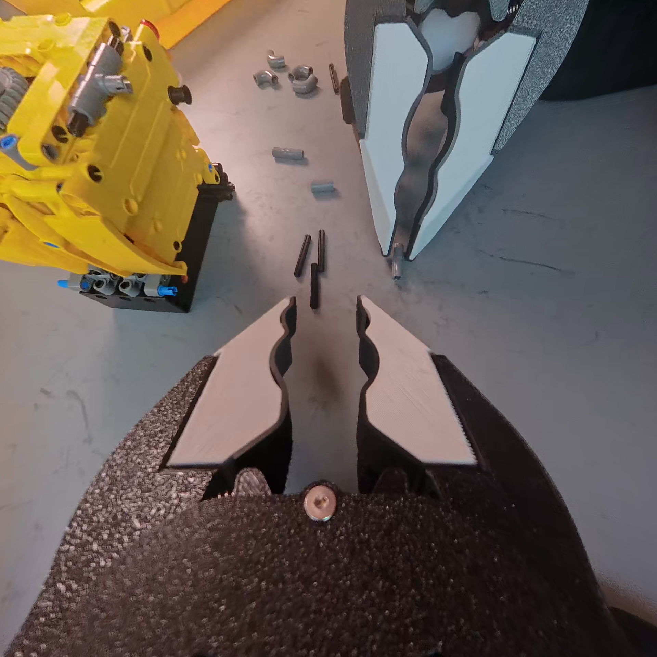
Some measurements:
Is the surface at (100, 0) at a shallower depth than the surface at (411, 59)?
nope

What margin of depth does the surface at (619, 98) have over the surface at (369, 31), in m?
around 0.085 meters

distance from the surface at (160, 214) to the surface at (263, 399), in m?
around 0.120 meters

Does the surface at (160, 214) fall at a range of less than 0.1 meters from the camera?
nope

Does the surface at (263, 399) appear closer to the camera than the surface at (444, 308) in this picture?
yep

